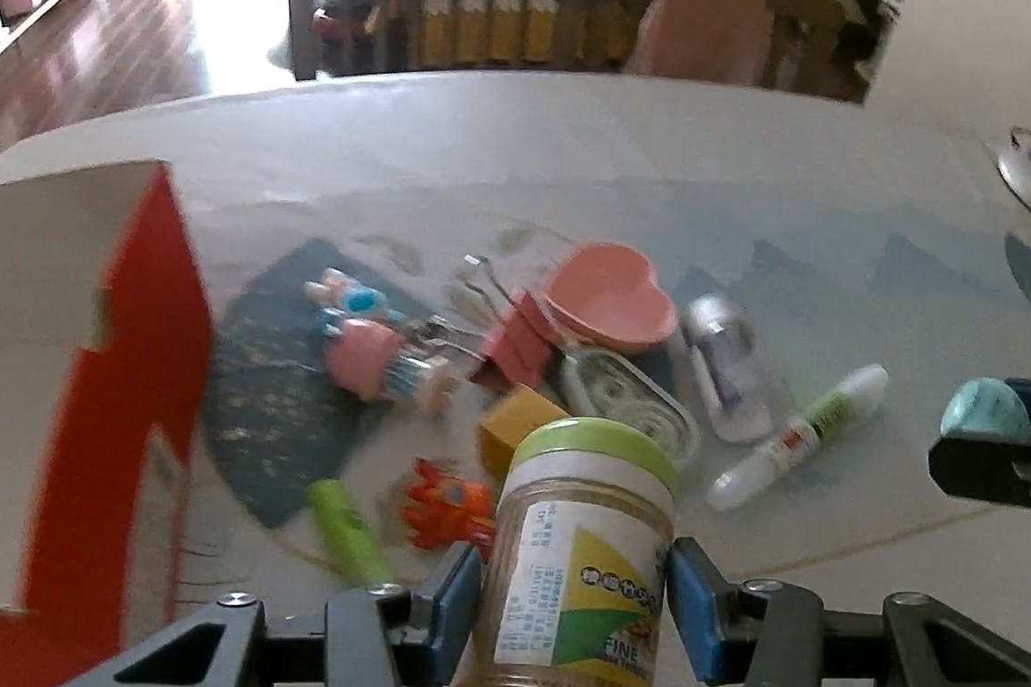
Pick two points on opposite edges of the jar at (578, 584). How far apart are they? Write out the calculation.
Actual size ≈ 3.7 cm
Edge pixels: (487, 573), (662, 595)
Size in the image = √((662 - 487)² + (595 - 573)²) = 176 px
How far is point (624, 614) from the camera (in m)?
0.131
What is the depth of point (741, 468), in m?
0.309
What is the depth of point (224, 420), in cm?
28.8
